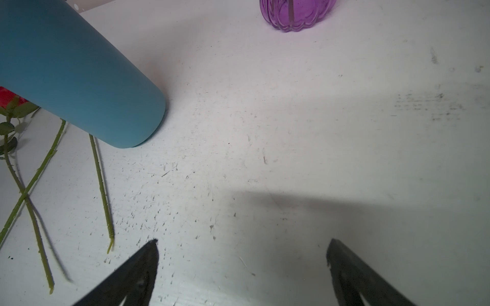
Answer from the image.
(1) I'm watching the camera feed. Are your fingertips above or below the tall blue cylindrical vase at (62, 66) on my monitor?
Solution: Below.
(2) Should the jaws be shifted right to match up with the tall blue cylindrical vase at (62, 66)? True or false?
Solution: False.
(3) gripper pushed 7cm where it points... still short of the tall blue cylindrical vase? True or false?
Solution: True.
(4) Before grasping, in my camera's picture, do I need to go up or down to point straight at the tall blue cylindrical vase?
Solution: Up.
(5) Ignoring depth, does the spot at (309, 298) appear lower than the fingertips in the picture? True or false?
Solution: True.
